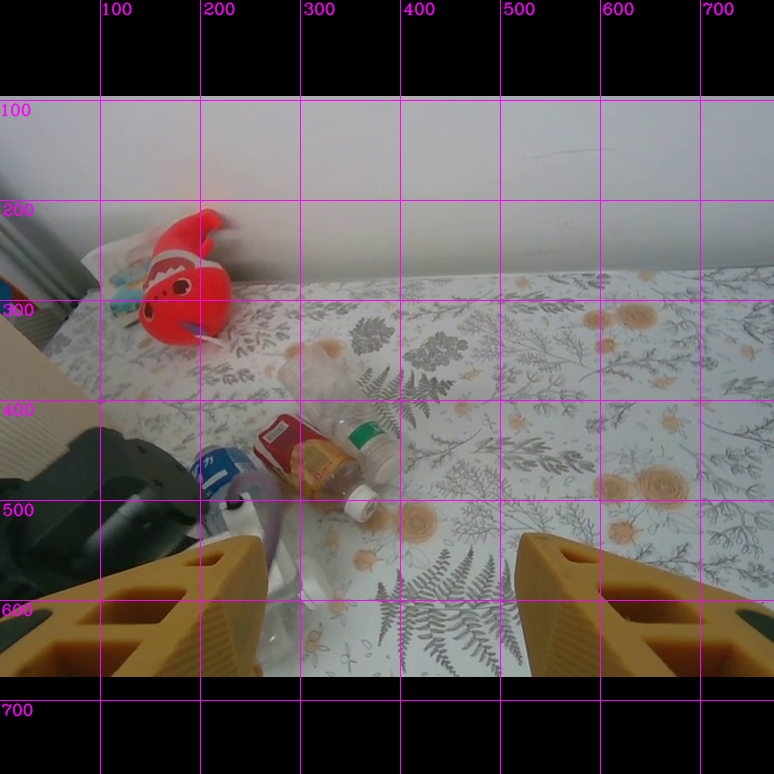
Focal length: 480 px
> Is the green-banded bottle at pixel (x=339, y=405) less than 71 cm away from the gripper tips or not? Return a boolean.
true
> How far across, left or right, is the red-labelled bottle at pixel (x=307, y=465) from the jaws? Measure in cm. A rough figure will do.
left by 7 cm
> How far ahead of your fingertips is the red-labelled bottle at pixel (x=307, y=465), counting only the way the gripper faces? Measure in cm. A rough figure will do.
29 cm
